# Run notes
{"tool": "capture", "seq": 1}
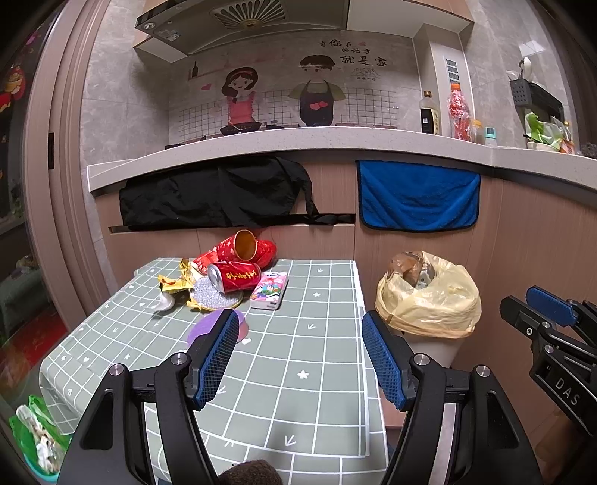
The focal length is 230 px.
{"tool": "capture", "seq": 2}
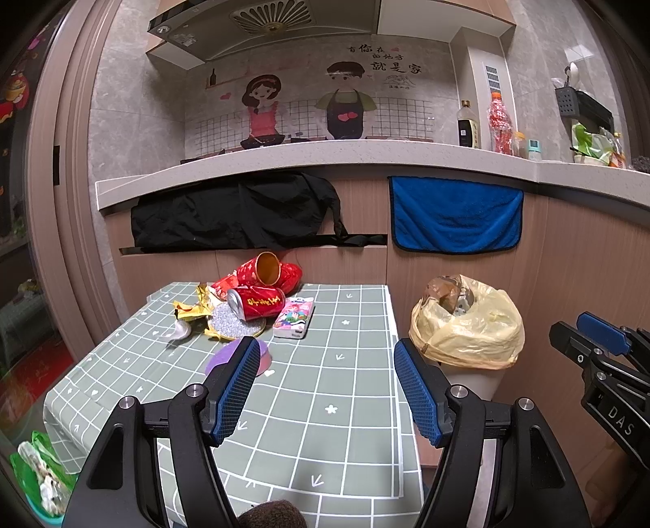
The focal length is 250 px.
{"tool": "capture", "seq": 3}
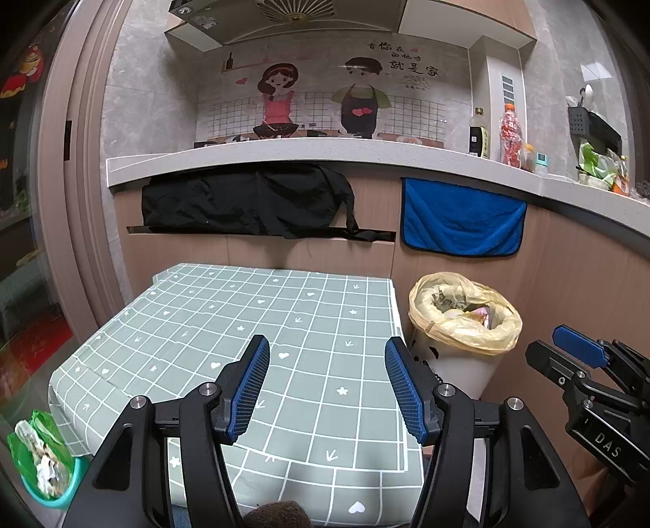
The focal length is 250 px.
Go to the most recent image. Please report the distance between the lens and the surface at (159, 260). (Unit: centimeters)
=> about 69.9cm
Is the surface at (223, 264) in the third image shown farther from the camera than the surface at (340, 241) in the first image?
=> yes
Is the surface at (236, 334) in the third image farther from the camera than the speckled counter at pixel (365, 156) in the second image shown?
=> no
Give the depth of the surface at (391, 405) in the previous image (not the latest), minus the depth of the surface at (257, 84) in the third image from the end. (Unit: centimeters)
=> -64.5cm
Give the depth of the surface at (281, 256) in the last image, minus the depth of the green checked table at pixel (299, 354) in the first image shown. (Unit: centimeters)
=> 33.4cm
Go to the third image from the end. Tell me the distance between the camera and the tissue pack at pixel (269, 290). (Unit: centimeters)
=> about 42.8cm
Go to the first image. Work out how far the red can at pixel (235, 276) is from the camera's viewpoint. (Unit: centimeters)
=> about 41.7cm
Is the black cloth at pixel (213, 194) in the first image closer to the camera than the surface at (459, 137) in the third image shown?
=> yes
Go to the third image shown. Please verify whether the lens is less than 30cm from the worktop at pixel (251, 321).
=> no
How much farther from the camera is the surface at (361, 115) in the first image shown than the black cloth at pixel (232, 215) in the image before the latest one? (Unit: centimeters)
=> 37.5cm
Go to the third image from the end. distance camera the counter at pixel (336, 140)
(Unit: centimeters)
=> about 47.1cm
